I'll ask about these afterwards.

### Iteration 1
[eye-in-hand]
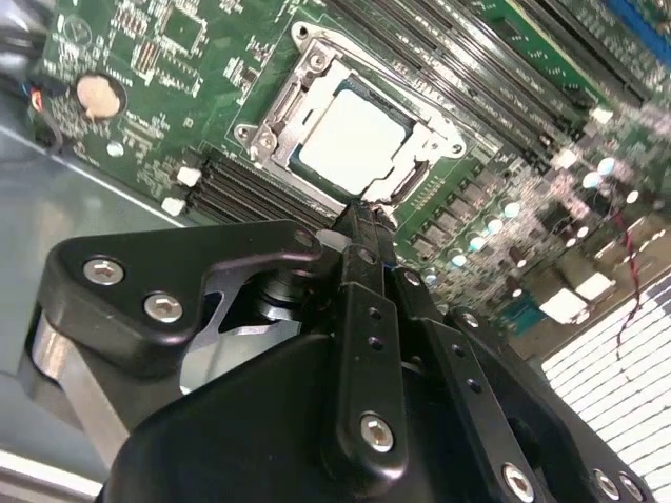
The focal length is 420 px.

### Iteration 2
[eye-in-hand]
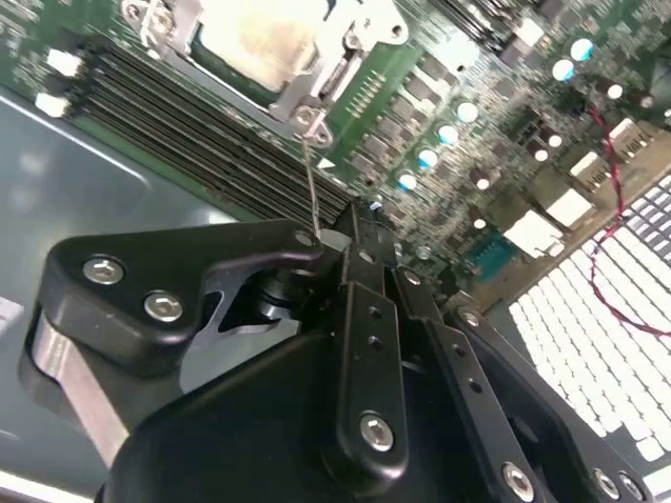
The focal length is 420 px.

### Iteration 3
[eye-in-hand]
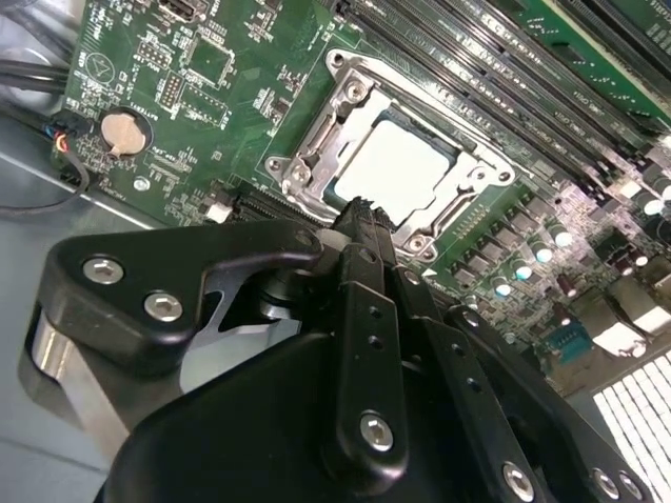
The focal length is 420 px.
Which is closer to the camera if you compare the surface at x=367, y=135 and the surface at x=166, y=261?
the surface at x=166, y=261
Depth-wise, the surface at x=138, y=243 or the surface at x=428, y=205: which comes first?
the surface at x=138, y=243
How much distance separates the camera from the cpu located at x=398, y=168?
190 mm
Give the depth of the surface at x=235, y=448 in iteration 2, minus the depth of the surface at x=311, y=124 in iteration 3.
-129 mm
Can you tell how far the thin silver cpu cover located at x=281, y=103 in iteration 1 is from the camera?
198 mm
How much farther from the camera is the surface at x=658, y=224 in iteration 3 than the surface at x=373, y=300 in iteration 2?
104 mm
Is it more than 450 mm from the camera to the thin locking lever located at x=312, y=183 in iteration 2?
no
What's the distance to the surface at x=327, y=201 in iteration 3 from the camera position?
204 mm
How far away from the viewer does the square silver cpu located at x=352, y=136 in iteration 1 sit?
203 mm
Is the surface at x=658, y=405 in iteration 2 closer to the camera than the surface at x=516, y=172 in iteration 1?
yes
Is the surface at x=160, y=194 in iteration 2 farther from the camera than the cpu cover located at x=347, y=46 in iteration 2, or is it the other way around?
the surface at x=160, y=194 in iteration 2
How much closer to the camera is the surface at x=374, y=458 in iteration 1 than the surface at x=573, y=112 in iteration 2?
117 mm
